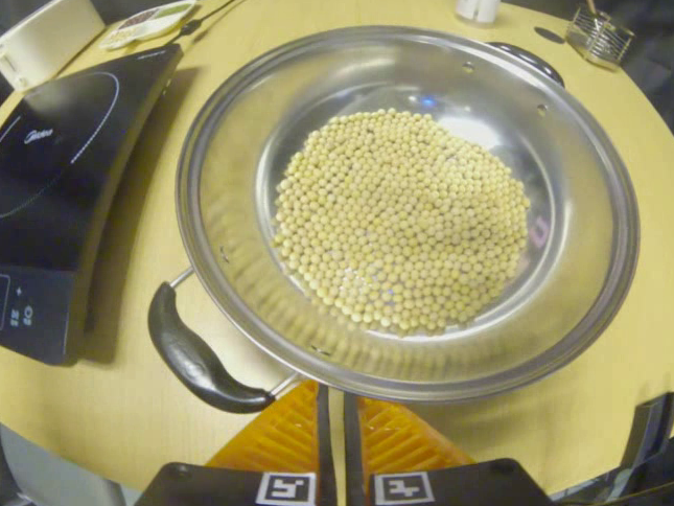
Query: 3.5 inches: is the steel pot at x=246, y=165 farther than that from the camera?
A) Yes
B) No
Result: A
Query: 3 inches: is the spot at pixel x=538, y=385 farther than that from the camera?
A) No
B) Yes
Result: B
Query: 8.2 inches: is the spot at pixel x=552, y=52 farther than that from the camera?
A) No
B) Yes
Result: B
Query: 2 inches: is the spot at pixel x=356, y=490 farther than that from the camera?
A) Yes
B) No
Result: A
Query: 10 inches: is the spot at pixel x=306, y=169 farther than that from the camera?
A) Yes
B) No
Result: B
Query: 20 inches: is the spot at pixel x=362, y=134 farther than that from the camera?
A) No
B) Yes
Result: A
